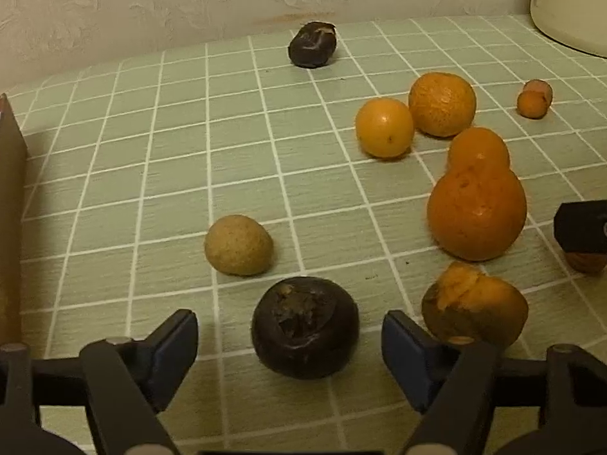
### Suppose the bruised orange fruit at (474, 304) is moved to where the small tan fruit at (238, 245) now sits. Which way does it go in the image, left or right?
left

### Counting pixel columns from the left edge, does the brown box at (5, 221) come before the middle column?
yes

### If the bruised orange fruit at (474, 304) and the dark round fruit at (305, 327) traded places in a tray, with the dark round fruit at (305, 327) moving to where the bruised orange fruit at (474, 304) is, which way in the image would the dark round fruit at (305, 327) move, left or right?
right

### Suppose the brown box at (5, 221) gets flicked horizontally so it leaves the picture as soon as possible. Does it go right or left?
left

